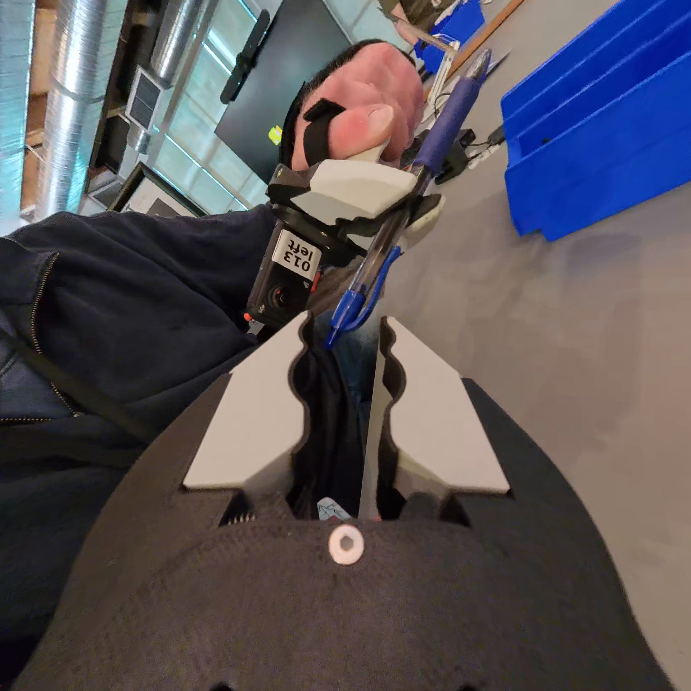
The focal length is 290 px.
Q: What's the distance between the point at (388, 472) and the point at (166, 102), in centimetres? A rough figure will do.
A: 556 centimetres.
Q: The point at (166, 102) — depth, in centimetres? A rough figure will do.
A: 387 centimetres.
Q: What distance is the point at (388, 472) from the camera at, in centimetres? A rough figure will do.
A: 8 centimetres.
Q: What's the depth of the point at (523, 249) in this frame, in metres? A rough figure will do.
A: 0.34 metres.
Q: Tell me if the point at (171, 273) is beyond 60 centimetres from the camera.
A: No.
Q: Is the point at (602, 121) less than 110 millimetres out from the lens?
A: No.
